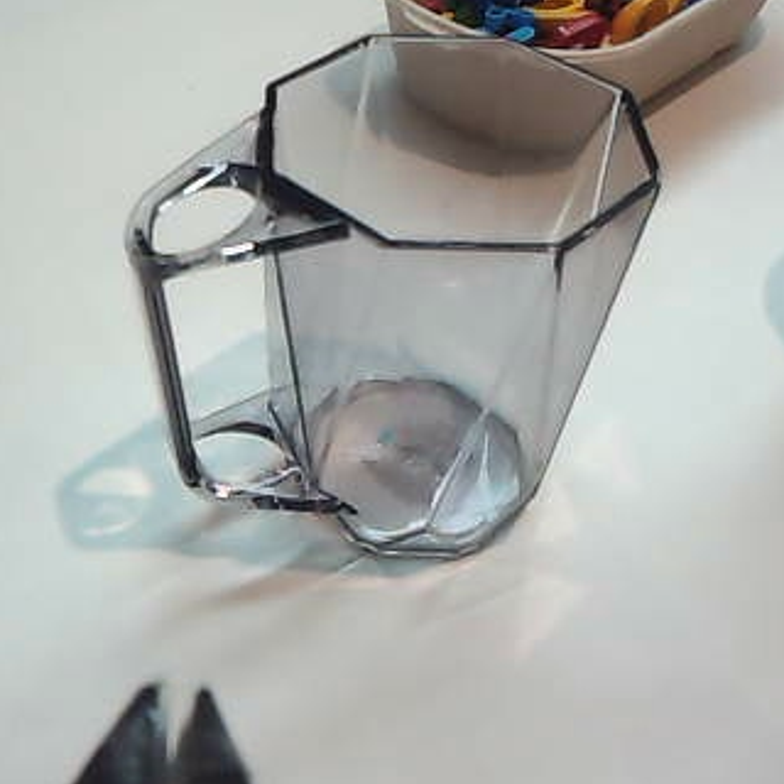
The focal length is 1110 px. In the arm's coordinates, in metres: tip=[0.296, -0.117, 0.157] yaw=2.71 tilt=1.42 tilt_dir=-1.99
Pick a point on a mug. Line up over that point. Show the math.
Mug: pixel (452, 189)
Spot straight below the gripper: below the picture
Offset right in the picture ≈ 0.045 m
Offset up in the picture ≈ 0.174 m
Picture right, in the arm's axes = (cos(yaw), sin(yaw)) = (cos(2.71), sin(2.71)) = (-0.908, 0.418)
Picture up, in the arm's axes = (-sin(yaw), cos(yaw)) = (-0.418, -0.908)
Move = offset right * picture right + offset up * picture up = 0.045 * (-0.908, 0.418) + 0.174 * (-0.418, -0.908) = (-0.114, -0.139) m
Target = tip + move = (0.296, -0.117) + (-0.114, -0.139) = (0.182, -0.256) m
Distance to move = sqrt((-0.114)^2 + (-0.139)^2) = 0.180 m
Lined up already (within 0.02 m)? 0.180 >= 0.02, so no
